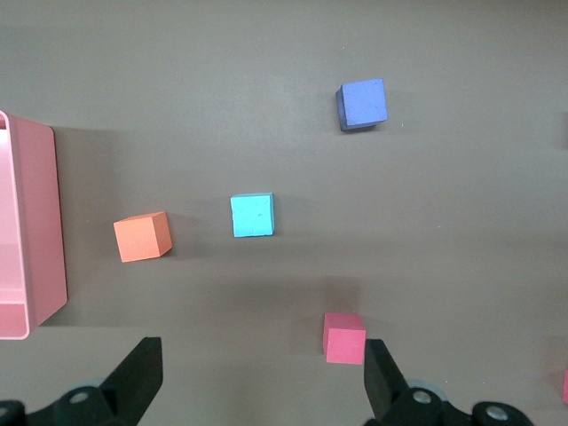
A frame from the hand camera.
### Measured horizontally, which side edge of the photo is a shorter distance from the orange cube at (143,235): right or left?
left

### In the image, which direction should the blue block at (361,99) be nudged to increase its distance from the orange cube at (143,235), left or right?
right

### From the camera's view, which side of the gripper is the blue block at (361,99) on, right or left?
right

